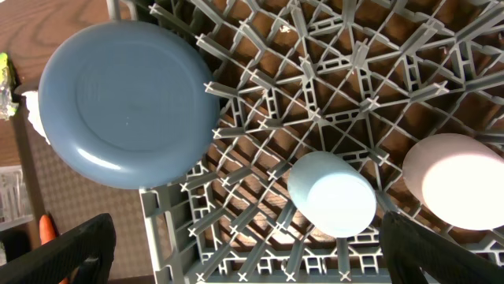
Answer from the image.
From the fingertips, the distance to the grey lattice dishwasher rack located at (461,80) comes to 11.9 in.
